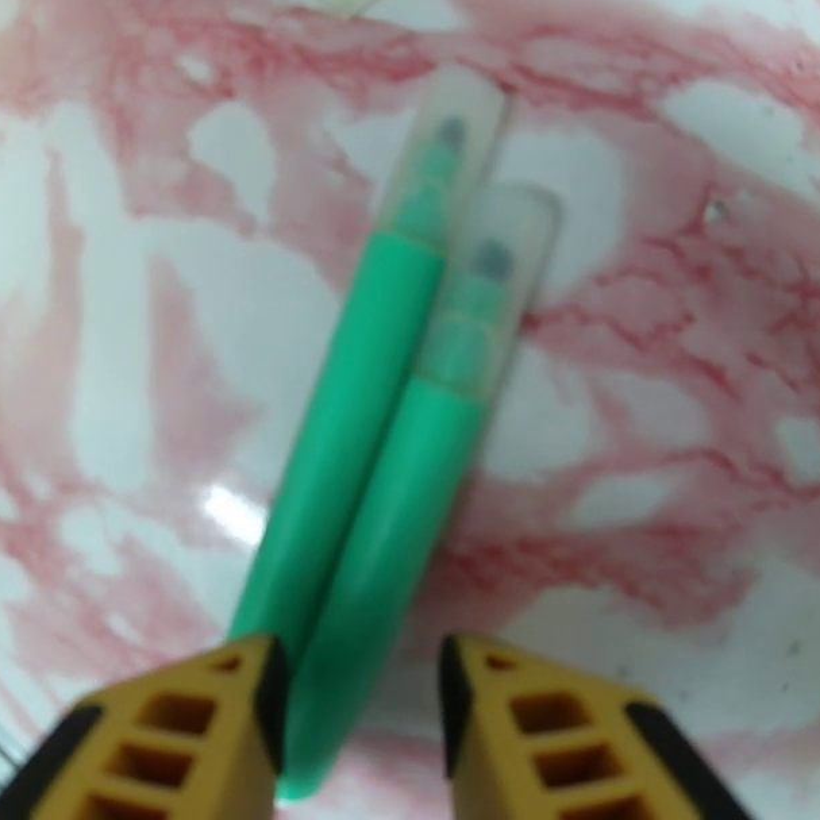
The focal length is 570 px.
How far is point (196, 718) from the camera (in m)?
0.071
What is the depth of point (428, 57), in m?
0.104
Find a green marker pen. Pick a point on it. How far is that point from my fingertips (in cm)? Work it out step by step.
Where the fingertips would meet: at (381, 670), depth ≈ 9.0 cm
Green marker pen: at (500, 257), depth ≈ 9.9 cm
Forward = object depth - fingertip depth = 9.9 - 9.0 = 0.9 cm
Right of the fingertips ≈ 2.2 cm
Down from the fingertips ≈ -7.3 cm
Distance = √(forward² + right² + down²) = √(0.9² + 2.2² + (-7.3)²) = 7.7 cm
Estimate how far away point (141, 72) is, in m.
0.121
